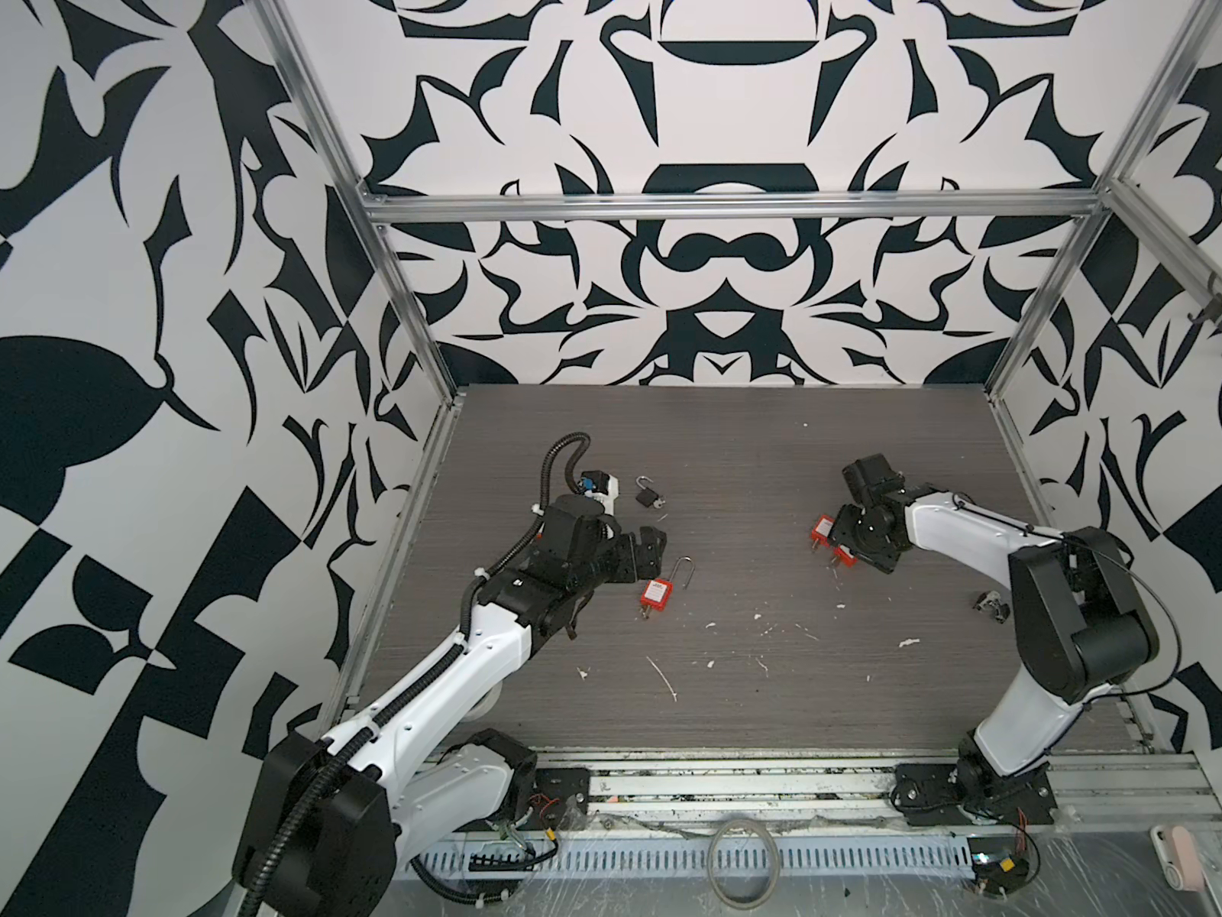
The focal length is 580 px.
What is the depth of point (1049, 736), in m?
0.573
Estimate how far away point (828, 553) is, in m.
0.981
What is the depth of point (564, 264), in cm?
106.5
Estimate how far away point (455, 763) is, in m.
0.597
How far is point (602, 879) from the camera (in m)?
0.699
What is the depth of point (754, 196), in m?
0.960
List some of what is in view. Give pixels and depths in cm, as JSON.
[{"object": "small black padlock", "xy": [647, 496], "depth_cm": 106.6}, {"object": "green lit circuit board", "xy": [998, 863], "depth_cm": 71.8}, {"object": "pink small device", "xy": [1175, 848], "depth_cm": 68.9}]
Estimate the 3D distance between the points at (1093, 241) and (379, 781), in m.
1.230
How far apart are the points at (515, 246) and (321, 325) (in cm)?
34.1
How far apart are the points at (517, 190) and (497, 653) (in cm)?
75.3
